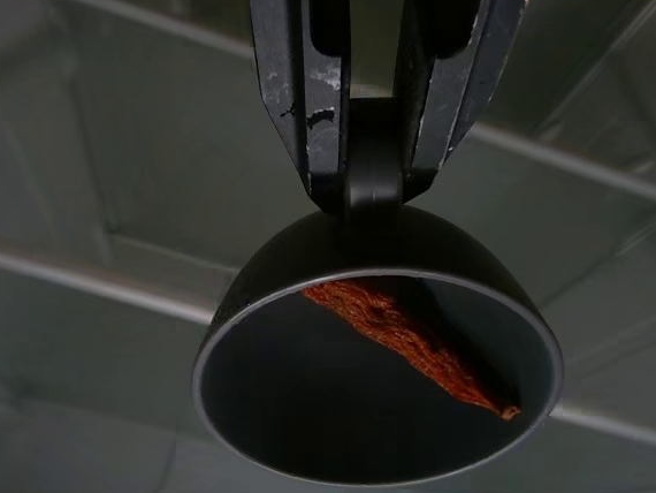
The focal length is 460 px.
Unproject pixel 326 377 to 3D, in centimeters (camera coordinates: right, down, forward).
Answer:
(-0.1, 4.8, 16.8)

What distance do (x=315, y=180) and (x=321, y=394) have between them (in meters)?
0.10

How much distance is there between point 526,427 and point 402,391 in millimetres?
50

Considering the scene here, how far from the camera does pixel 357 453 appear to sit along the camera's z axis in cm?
15.5

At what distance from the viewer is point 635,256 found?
0.37 m

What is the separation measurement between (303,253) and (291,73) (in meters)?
0.03

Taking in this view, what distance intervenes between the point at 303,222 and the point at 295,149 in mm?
27

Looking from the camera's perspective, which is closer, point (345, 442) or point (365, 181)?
point (365, 181)

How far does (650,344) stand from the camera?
13.66 inches

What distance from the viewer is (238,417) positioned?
0.14 meters

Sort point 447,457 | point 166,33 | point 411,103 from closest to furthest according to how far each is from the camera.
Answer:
point 411,103, point 447,457, point 166,33

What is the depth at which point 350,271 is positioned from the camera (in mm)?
79

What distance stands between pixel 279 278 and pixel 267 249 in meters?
0.02

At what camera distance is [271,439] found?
14.6 cm

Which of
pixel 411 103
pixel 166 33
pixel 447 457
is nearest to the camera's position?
pixel 411 103

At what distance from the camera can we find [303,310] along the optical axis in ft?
0.53

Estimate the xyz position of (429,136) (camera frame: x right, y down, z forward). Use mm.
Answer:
(17, -18, 76)

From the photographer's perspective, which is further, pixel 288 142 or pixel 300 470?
pixel 300 470

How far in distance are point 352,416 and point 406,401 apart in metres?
0.02

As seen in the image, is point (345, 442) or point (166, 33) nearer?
point (345, 442)

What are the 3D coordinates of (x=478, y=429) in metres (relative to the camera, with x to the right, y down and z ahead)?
(0.046, 0.055, 0.137)

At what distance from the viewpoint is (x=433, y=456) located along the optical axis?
5.67 inches

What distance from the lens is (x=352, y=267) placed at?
7.9 centimetres
